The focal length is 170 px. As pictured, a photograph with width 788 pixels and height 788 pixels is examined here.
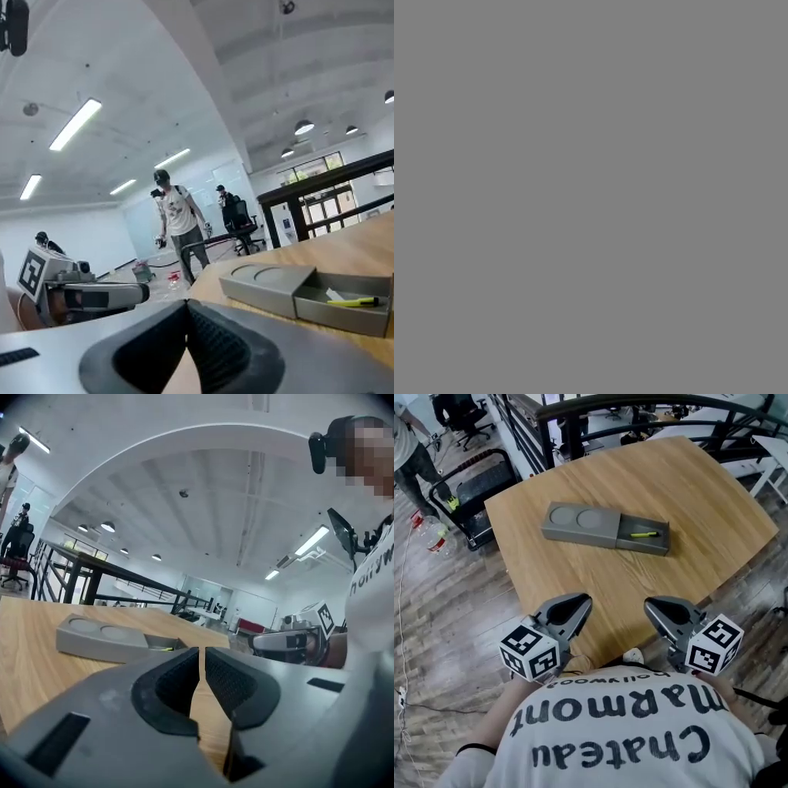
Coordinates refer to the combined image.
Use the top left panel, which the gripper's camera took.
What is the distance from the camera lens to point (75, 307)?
0.498 ft

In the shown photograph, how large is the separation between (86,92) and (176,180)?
3.993m

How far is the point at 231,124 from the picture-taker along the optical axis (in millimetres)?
2523

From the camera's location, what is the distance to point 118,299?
0.164 meters

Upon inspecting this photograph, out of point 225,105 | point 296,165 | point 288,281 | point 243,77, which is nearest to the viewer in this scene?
point 288,281

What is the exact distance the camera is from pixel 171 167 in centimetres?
610.4

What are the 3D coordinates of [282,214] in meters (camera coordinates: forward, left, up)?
(6.341, -3.440, -0.659)

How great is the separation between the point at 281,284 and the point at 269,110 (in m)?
5.440

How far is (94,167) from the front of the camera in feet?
15.960

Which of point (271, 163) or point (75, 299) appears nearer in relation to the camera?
point (75, 299)

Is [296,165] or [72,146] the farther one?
[296,165]

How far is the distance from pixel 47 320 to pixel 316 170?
7.629 meters

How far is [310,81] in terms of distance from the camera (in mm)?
3557

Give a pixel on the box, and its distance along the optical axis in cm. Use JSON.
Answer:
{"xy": [273, 288], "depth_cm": 30.9}

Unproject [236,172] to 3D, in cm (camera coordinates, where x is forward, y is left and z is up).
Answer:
(539.6, -125.6, 80.0)

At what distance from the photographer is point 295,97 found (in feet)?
13.459

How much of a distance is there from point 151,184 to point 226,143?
3.131 meters

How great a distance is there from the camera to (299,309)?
253 mm
